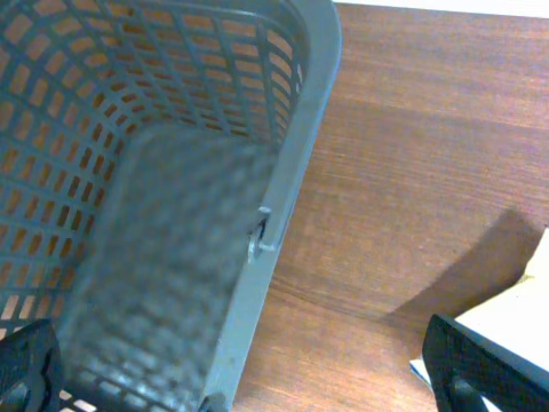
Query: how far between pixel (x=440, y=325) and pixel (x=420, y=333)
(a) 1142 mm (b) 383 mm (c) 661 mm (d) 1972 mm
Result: b
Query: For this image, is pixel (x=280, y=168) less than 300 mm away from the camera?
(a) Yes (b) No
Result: a
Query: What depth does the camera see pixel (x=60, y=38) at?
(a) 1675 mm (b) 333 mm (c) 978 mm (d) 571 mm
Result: b
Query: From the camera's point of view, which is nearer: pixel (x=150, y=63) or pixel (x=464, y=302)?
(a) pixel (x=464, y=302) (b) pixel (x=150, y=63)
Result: b
